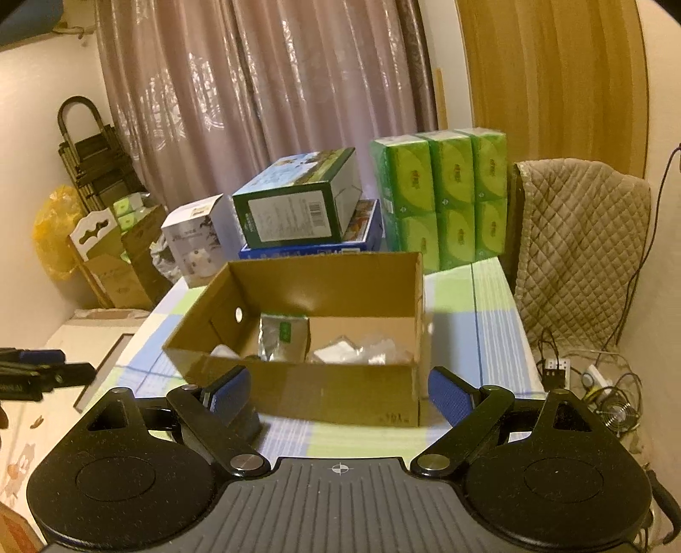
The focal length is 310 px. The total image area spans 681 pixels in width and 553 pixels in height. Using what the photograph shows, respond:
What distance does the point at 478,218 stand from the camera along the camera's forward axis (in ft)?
1.846

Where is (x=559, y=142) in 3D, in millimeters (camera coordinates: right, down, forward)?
(488, -339, 521)

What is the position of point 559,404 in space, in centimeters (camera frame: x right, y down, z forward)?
(6.2, 3.1, 7.1)

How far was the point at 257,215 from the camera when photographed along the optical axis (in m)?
0.585

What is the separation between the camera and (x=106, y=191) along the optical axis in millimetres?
1483

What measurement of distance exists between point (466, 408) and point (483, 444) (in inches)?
0.99

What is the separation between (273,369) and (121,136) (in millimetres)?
2137

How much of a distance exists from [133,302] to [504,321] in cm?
143.3

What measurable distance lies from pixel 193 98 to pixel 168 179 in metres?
0.532

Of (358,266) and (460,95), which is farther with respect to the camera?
(460,95)

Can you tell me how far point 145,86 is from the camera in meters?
1.292

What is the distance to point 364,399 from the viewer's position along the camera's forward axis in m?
0.339

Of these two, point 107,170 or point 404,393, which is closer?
point 404,393

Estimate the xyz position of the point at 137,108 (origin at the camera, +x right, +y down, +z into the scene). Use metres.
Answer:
(-1.222, -1.126, 1.391)

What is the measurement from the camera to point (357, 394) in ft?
1.105

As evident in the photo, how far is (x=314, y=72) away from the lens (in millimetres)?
1218

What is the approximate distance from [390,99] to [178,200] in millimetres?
1347

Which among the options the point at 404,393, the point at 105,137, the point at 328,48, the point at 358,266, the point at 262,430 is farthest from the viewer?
the point at 105,137

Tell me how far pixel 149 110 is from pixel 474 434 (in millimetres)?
2074

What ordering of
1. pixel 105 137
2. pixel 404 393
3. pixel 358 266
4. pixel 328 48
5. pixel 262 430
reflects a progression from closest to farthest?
pixel 404 393, pixel 262 430, pixel 358 266, pixel 328 48, pixel 105 137

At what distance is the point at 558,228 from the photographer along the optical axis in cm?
58.1

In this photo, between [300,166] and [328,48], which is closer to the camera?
[300,166]

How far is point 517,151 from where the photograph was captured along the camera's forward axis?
22.13 inches
